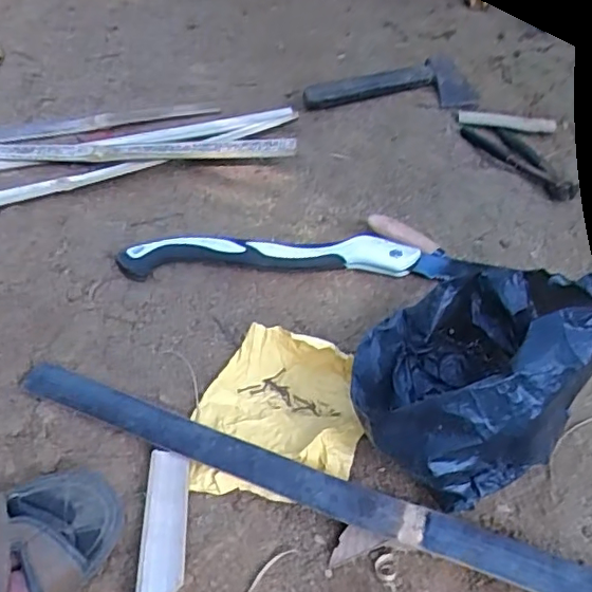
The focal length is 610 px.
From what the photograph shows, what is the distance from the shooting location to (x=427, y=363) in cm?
54.5

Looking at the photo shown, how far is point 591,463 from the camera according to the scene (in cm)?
50.1

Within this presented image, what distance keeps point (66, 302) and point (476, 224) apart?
0.483 meters

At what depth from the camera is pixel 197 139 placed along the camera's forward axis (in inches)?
35.25

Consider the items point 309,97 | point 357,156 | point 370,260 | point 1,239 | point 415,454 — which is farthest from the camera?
point 309,97

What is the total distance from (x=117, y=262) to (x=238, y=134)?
0.303m

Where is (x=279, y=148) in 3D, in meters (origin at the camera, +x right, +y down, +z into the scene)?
(-0.022, -0.200, 0.828)

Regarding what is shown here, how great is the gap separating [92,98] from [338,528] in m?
0.836

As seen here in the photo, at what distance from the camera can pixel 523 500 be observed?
1.594 feet

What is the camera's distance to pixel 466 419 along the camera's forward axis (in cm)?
42.7

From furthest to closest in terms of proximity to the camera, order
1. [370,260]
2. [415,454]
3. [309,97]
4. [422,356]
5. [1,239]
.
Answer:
1. [309,97]
2. [1,239]
3. [370,260]
4. [422,356]
5. [415,454]

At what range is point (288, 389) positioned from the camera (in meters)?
0.579

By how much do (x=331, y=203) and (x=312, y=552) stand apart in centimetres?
46.0

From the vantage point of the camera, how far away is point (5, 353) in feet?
2.038

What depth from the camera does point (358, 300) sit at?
2.141ft

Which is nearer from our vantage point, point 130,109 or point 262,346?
point 262,346

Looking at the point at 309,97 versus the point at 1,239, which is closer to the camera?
the point at 1,239

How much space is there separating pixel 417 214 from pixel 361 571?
0.448m

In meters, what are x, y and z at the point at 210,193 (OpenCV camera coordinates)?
(-0.114, -0.137, 0.821)

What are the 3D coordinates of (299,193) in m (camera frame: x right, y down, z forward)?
(0.005, -0.136, 0.818)

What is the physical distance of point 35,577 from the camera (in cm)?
42.0

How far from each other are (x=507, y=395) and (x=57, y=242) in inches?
22.11

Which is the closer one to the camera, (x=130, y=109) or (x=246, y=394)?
(x=246, y=394)
